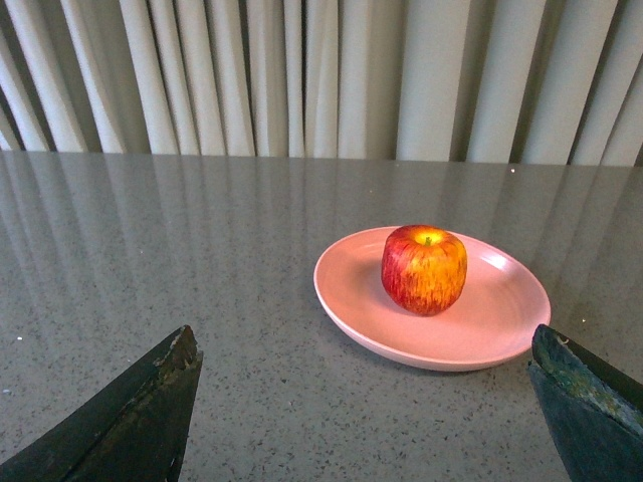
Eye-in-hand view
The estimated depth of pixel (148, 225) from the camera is 491 millimeters.
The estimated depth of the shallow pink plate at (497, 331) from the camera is 321 millimeters.
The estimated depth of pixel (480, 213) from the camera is 540 millimeters.
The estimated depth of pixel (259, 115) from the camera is 698 millimeters.
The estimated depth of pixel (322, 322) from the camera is 336 millimeters.
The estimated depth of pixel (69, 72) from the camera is 682 millimeters.
